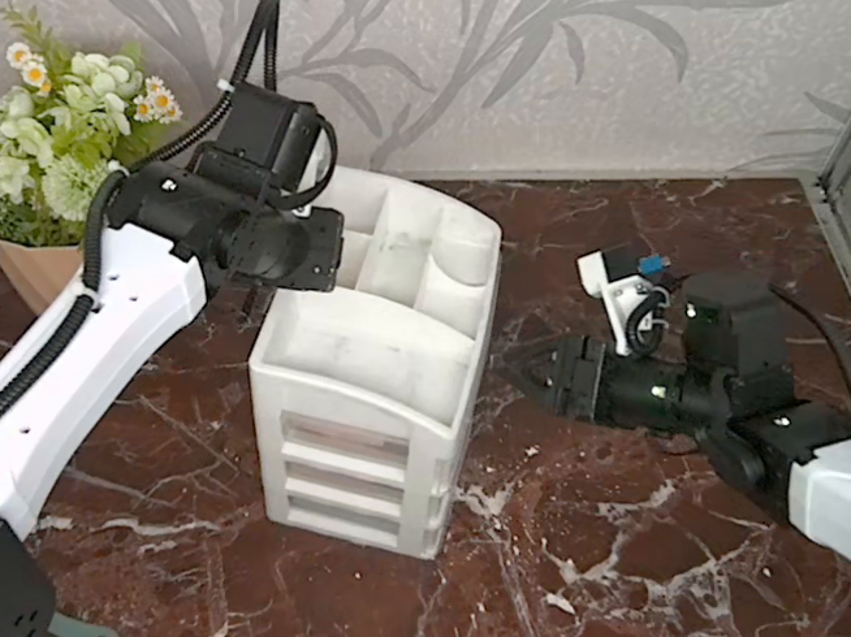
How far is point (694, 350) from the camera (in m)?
0.69
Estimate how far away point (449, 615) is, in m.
0.88
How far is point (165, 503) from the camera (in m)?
0.95
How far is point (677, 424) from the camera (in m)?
0.72
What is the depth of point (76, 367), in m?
0.51
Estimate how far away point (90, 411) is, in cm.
52.3
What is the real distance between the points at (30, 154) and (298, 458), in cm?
35.9
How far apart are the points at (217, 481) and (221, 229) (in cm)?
46.2
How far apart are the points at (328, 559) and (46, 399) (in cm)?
49.6
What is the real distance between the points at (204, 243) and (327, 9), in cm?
59.5
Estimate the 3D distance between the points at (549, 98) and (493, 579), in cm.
59.0
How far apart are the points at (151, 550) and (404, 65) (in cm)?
61.6
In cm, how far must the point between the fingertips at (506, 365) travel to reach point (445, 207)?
15.5
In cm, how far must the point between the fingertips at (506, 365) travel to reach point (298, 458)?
19.8
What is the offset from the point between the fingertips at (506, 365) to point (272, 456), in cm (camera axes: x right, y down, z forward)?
-20.2, 8.1, 1.3
